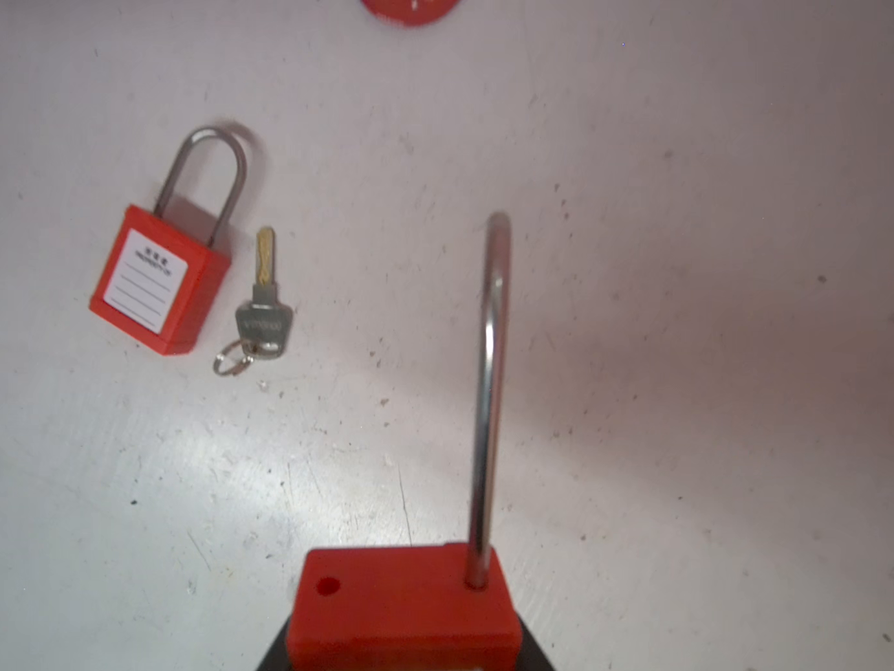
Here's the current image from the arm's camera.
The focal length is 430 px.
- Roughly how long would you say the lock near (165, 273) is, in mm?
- 90 mm
